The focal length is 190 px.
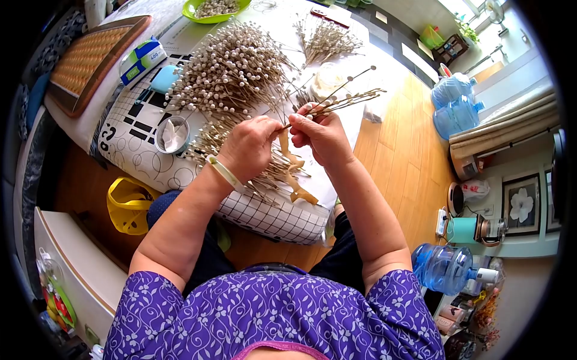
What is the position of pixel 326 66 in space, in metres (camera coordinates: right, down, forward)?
(0.101, -0.267, 0.378)

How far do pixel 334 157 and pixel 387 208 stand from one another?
125 millimetres

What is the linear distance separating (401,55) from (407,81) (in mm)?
457

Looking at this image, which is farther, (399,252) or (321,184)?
(321,184)

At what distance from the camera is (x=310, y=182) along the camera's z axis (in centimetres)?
39.3

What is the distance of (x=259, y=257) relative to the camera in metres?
0.709

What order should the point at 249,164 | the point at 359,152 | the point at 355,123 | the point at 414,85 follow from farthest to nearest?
the point at 414,85, the point at 359,152, the point at 355,123, the point at 249,164

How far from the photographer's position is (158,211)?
265 mm

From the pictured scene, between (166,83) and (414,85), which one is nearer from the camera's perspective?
(166,83)

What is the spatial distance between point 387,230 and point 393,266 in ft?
0.202

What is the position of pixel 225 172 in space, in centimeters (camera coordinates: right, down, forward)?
(-8.1, -0.6, 24.2)

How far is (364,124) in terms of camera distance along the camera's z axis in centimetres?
90.9

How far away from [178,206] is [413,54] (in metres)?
2.276

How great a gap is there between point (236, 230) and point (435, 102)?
1738 mm

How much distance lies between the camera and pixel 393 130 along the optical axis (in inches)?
37.47

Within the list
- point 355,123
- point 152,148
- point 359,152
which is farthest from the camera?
point 359,152

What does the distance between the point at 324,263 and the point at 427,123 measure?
1333 mm

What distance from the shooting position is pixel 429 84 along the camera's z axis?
121.8 cm

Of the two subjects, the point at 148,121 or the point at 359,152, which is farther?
the point at 359,152

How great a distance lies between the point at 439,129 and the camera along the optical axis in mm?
1041

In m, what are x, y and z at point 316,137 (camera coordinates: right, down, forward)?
(0.045, -0.056, 0.257)

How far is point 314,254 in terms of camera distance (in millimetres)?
749

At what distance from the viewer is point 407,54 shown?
1.215m
